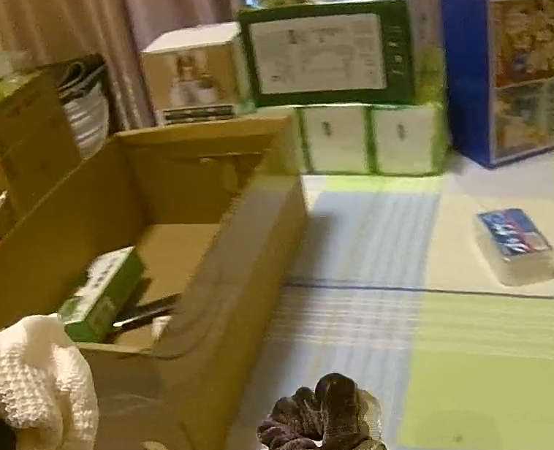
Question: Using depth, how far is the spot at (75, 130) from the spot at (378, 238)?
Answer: 137.0 centimeters

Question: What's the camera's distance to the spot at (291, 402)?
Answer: 14.1 centimeters

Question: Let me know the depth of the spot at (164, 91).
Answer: 74.7 centimeters

